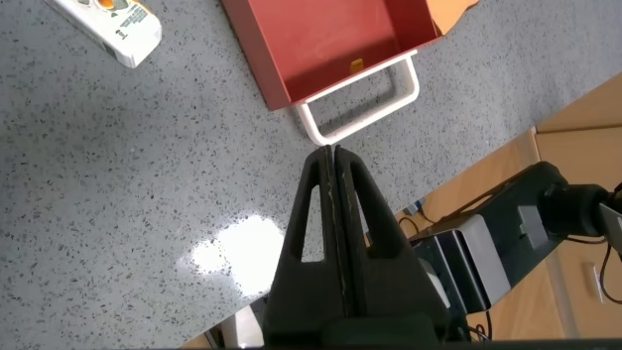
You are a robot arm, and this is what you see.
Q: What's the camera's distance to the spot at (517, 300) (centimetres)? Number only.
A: 178.7
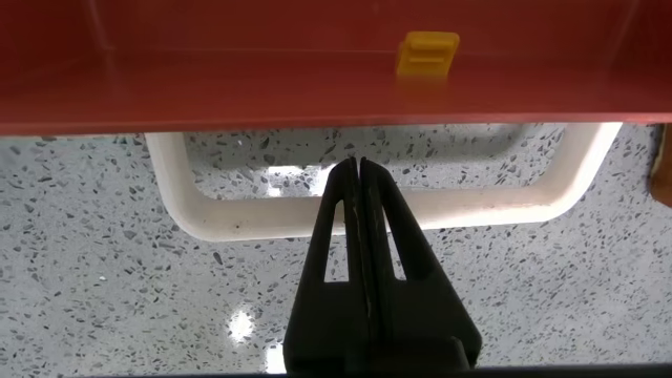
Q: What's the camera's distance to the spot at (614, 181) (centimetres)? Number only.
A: 17.4
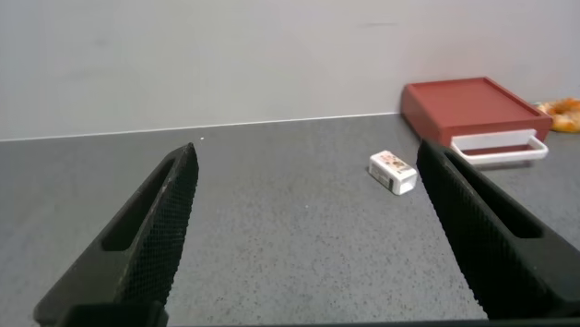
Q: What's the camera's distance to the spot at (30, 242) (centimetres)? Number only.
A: 50.7
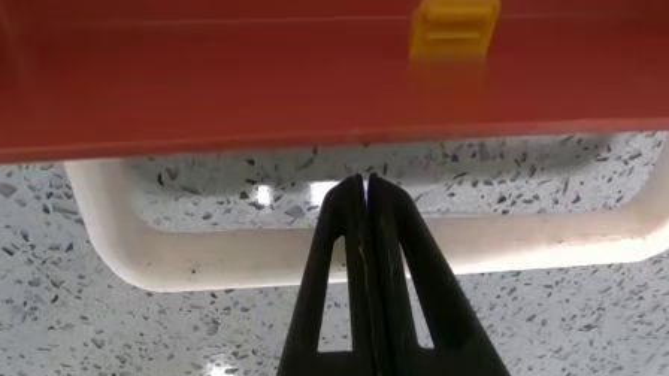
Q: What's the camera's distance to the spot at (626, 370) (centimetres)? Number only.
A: 20.6
